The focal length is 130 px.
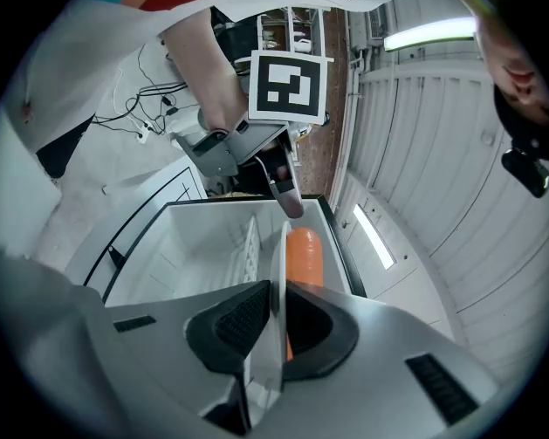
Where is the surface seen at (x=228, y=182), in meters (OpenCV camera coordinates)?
(-1.092, -0.864, 2.949)

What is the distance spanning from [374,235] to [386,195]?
71.8cm

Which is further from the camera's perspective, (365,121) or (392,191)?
(365,121)

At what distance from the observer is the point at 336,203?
9.719 ft

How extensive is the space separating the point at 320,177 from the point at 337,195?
1.905 ft

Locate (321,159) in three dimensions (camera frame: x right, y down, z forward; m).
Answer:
(1.050, -1.340, 2.683)

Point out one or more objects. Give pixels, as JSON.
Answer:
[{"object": "plate", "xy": [280, 256]}, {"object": "food", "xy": [305, 256]}]

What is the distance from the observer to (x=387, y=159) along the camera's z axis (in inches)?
62.67

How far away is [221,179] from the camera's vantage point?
258.4 cm

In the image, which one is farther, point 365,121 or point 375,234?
point 365,121

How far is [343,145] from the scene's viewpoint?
222.7 cm

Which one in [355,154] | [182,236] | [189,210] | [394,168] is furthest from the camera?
[355,154]

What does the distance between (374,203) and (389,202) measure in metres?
0.25

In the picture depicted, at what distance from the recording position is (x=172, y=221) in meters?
0.33

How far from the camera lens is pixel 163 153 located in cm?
106.1

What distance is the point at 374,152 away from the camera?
184.7 centimetres

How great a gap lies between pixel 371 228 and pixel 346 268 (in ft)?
6.57

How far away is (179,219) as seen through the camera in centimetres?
32.8
